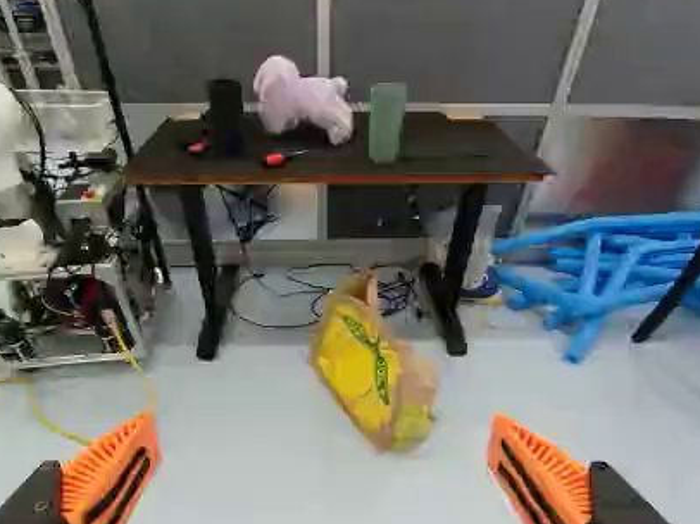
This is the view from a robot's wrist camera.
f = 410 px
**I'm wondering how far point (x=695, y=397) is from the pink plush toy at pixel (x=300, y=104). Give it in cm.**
152.7

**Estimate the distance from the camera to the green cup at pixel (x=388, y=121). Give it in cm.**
108.2

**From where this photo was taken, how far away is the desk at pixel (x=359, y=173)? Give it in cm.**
107.9

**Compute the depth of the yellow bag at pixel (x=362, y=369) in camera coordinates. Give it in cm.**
116.3

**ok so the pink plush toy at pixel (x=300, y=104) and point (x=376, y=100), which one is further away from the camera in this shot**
pink plush toy at pixel (x=300, y=104)

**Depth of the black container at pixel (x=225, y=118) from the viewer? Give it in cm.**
109.2

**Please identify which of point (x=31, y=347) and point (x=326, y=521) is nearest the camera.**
point (x=326, y=521)

